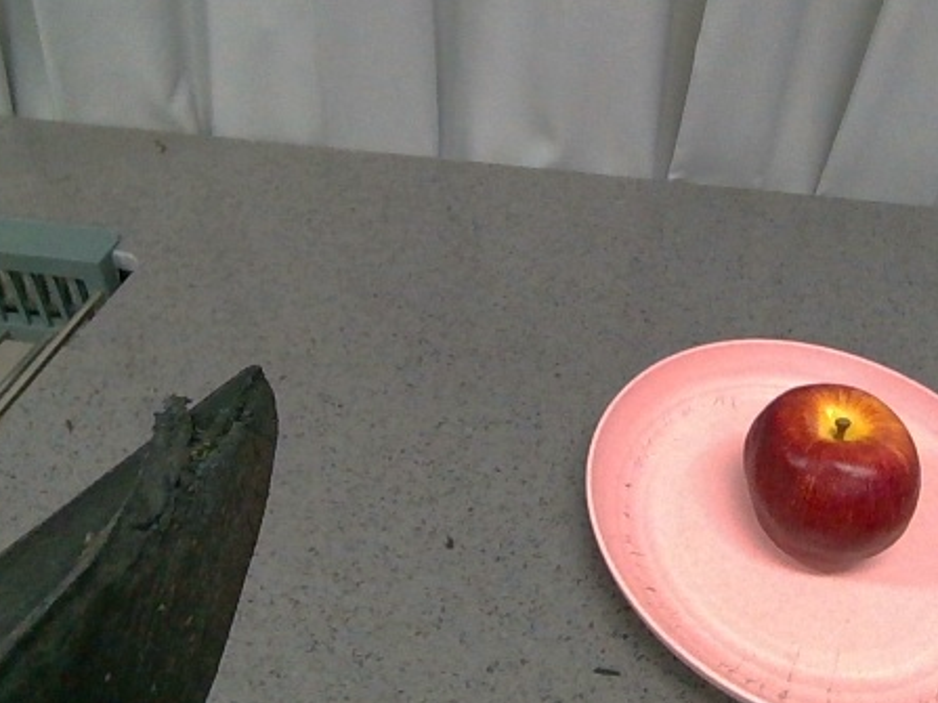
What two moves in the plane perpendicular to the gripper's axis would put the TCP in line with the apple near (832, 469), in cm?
right by 11.9 / down by 20.3
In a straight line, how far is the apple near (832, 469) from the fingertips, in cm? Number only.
30.1
